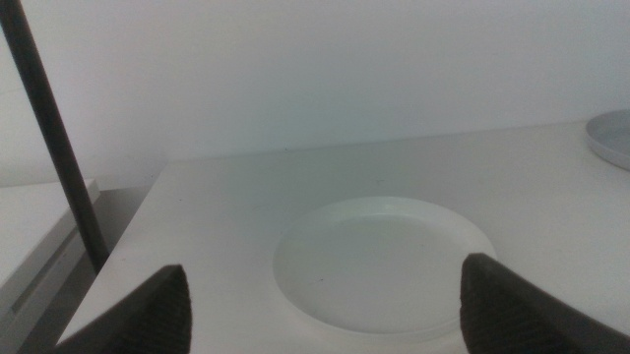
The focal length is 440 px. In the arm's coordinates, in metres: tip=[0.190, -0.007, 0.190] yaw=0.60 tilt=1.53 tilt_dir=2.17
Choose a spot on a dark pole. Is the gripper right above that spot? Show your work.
Dark pole: pixel (54, 138)
Going straight down, the gripper lands: below the picture
Offset right in the picture ≈ -0.243 m
Offset up in the picture ≈ 0.292 m
Picture right, in the arm's axes = (cos(yaw), sin(yaw)) = (cos(0.60), sin(0.60)) = (0.825, 0.565)
Picture up, in the arm's axes = (-sin(yaw), cos(yaw)) = (-0.565, 0.825)
Move = offset right · picture right + offset up · picture up = -0.243 · (0.825, 0.565) + 0.292 · (-0.565, 0.825) = (-0.365, 0.104) m
Target = tip + move = (0.190, -0.007) + (-0.365, 0.104) = (-0.175, 0.097) m
Length of the move = √((-0.365)² + 0.104²) = 0.380 m
Lined up (within 0.02 m)? 0.380 ≥ 0.02, so no
